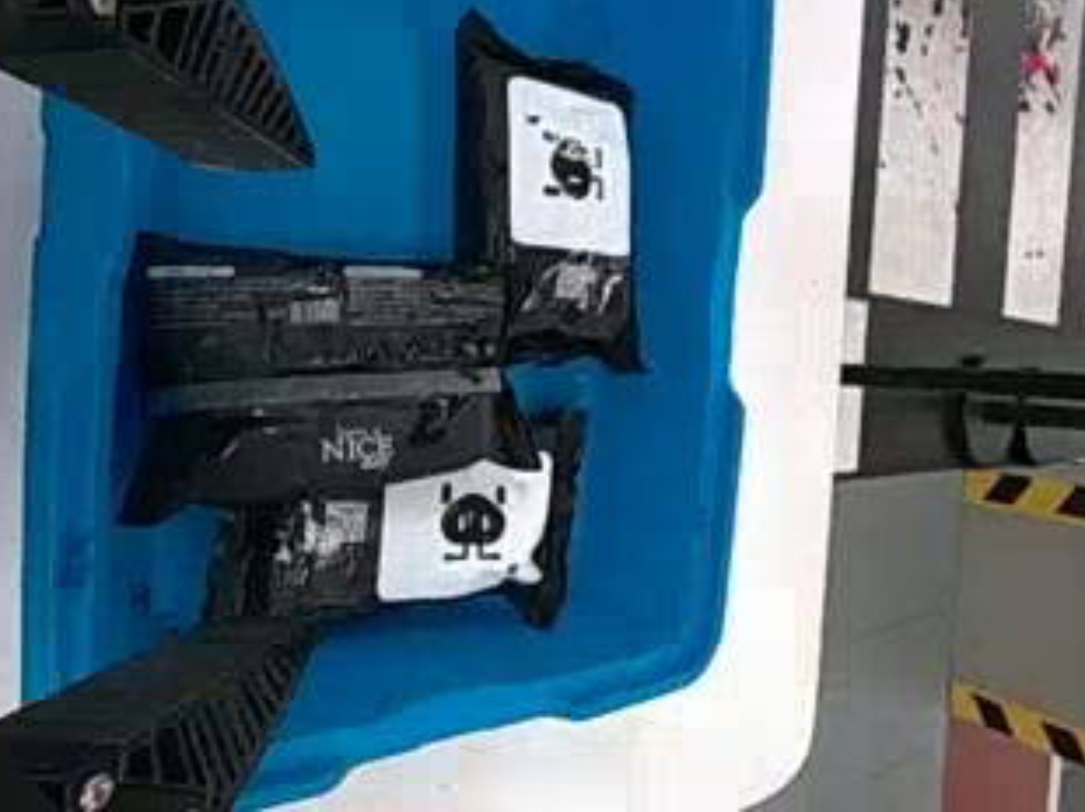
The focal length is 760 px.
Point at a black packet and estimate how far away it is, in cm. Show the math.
Pixel: (544, 222)
Opposite edges: (540, 62), (552, 359)
Size in the image = sqrt((552 - 540)^2 + (359 - 62)^2) = 297 px
Real size ≈ 11.7 cm
Depth = focal length * real size / size in the image = 760 * 11.7 / 297 = 29.9 cm
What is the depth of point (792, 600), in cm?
48.2
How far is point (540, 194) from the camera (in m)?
0.287
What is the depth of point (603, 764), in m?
0.402
